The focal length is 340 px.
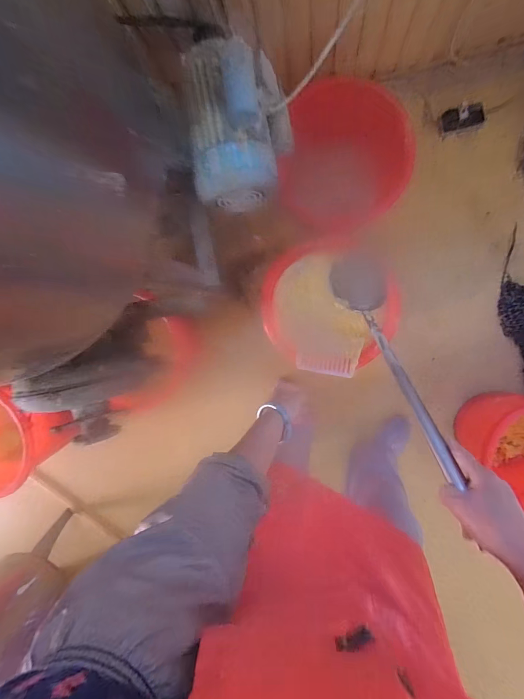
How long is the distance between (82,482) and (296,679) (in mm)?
1444

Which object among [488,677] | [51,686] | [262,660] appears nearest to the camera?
[51,686]

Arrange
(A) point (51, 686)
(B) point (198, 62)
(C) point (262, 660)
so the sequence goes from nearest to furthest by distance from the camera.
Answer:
(A) point (51, 686), (C) point (262, 660), (B) point (198, 62)

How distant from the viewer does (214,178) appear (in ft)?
2.030

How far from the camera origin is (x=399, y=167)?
0.779 metres

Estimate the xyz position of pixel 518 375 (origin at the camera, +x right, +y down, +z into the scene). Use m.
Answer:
(0.784, 0.075, 0.992)

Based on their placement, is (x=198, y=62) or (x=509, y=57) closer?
(x=198, y=62)

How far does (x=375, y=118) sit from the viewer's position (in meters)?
0.778

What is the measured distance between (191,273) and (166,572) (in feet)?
2.080

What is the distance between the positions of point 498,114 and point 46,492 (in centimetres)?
204.0

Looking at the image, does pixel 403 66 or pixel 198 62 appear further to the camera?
pixel 403 66

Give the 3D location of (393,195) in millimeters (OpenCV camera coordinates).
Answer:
(326, -381, 800)

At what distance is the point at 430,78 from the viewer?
939 mm

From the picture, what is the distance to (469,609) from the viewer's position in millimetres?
966

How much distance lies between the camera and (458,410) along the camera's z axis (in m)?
1.039

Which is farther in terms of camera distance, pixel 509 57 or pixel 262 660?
pixel 509 57

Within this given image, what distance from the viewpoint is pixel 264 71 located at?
1.936ft

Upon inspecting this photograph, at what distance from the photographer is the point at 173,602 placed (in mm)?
234

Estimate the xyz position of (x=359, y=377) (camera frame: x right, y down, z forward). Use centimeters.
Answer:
(31.1, 8.5, 105.8)

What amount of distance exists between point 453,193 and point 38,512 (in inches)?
73.48

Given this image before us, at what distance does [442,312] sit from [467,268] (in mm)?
156

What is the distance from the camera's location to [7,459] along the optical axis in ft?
4.035

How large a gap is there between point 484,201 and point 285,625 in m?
1.198
